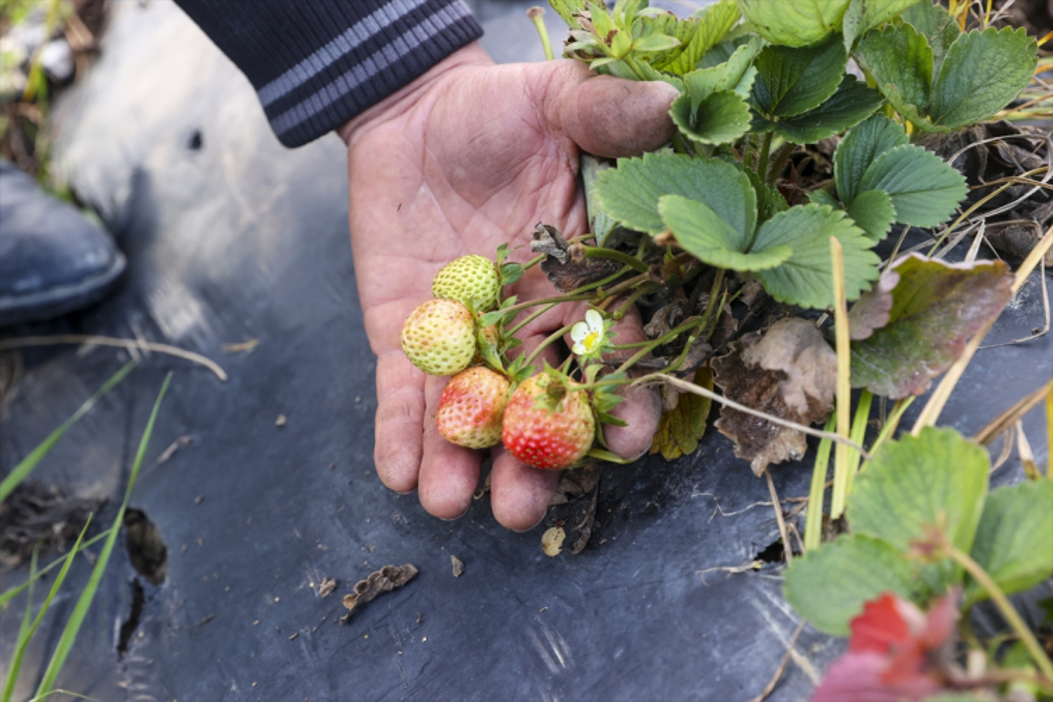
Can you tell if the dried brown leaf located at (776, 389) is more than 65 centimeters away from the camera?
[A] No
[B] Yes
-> A
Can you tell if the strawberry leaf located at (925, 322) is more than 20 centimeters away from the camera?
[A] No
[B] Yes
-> B
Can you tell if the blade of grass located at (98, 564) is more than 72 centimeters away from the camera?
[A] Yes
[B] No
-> B
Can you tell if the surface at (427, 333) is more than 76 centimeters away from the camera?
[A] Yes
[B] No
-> B
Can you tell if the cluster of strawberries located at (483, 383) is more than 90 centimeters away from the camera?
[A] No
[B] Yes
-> A
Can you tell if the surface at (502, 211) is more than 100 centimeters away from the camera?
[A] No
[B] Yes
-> A
